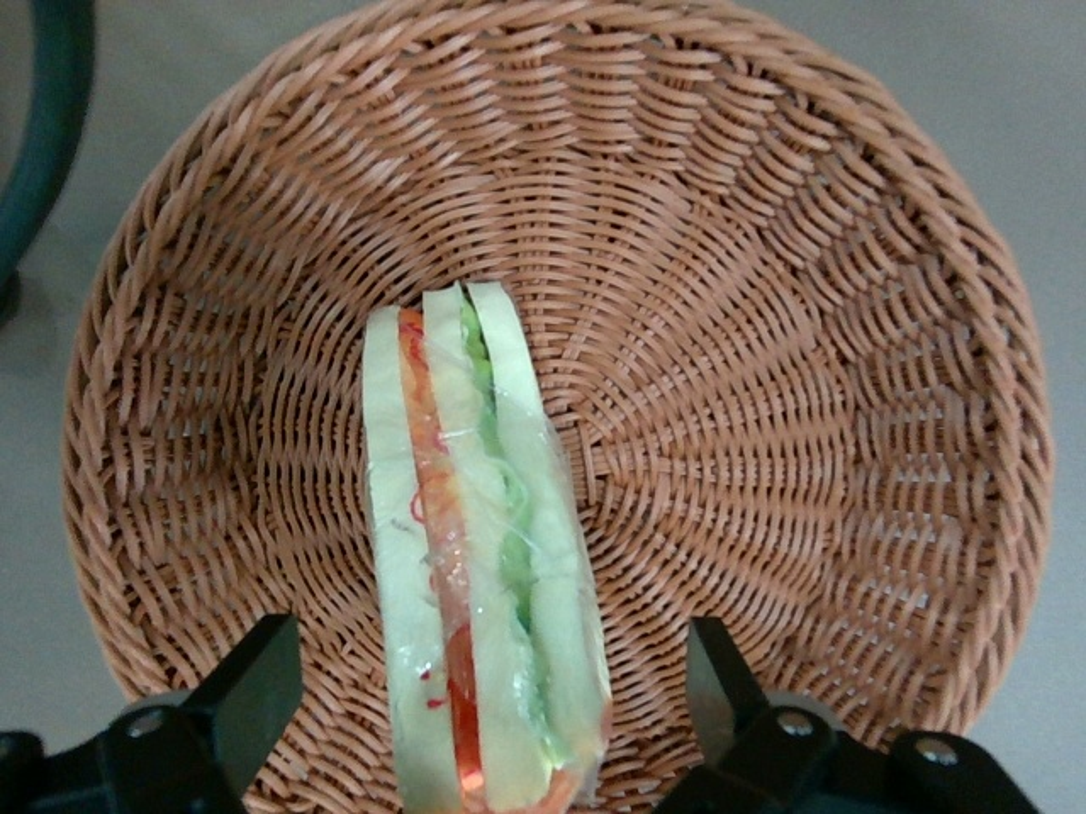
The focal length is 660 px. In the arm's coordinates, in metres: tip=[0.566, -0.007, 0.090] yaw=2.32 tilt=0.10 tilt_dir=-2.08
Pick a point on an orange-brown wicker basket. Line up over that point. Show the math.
Orange-brown wicker basket: at (815, 340)
Where the gripper would land: (498, 626)
Gap right in the picture ≈ 0.103 m
Gap up in the picture ≈ 0.073 m
Picture right, in the arm's axes = (cos(yaw), sin(yaw)) = (cos(2.32), sin(2.32)) = (-0.681, 0.732)
Picture up, in the arm's axes = (-sin(yaw), cos(yaw)) = (-0.732, -0.681)
Move = gap right × picture right + gap up × picture up = 0.103 × (-0.681, 0.732) + 0.073 × (-0.732, -0.681) = (-0.124, 0.026) m
New position = tip + move = (0.566, -0.007) + (-0.124, 0.026) = (0.442, 0.019) m
Length of the move = √((-0.124)² + 0.026²) = 0.127 m
Lined up already (within 0.02 m)? 0.127 ≥ 0.02, so no
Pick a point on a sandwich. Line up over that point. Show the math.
Sandwich: at (484, 562)
Where the gripper would land: (498, 626)
Gap right in the picture ≈ -0.002 m
Gap up in the picture ≈ 0.020 m
Picture right, in the arm's axes = (cos(yaw), sin(yaw)) = (cos(2.32), sin(2.32)) = (-0.681, 0.732)
Picture up, in the arm's axes = (-sin(yaw), cos(yaw)) = (-0.732, -0.681)
Move = gap right × picture right + gap up × picture up = -0.002 × (-0.681, 0.732) + 0.020 × (-0.732, -0.681) = (-0.013, -0.015) m
New position = tip + move = (0.566, -0.007) + (-0.013, -0.015) = (0.553, -0.022) m
Length of the move = √((-0.013)² + (-0.015)²) = 0.01985 m
Lined up already (within 0.02 m)? 0.01985 < 0.02, so yes
